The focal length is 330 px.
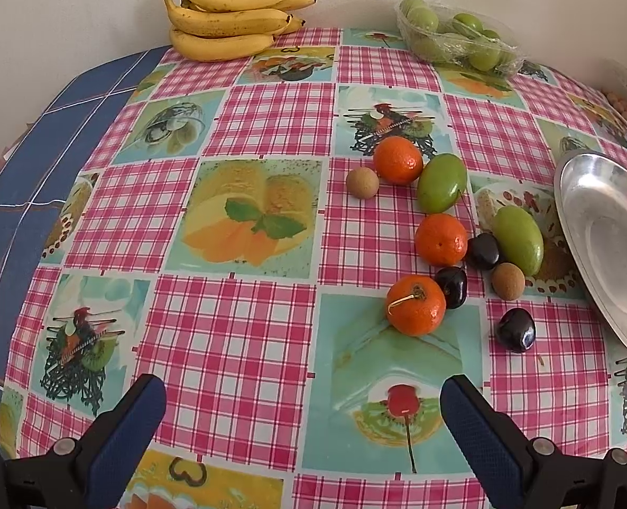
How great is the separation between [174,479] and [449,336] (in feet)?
0.671

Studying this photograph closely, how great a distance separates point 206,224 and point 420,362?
19.0cm

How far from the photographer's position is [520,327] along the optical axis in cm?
17.4

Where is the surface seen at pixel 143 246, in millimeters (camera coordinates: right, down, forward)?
(-142, -9, 246)

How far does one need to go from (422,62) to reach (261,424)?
1.487 ft

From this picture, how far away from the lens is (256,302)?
0.709 feet

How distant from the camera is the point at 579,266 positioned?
0.180 meters

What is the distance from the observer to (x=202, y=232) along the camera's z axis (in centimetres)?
24.9

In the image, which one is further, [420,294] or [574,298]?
[574,298]

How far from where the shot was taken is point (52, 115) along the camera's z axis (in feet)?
1.358

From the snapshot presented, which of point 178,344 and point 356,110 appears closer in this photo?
point 178,344

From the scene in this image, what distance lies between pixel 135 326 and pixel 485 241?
0.263 metres

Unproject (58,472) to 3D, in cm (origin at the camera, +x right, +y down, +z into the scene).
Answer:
(-5.9, 4.9, 4.4)

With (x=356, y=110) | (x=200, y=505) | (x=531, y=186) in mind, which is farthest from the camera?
(x=356, y=110)

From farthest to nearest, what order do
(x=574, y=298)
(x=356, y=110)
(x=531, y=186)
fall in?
(x=356, y=110) > (x=531, y=186) > (x=574, y=298)

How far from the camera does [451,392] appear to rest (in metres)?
0.094

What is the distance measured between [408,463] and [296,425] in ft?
0.239

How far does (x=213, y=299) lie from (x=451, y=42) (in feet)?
1.321

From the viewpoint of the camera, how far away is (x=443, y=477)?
0.493 feet

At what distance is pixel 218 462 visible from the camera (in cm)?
16.3

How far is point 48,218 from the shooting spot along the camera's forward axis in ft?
0.915

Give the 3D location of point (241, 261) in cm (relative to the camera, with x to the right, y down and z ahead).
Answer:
(-5.2, 0.5, 23.2)

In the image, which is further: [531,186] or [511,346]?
[531,186]
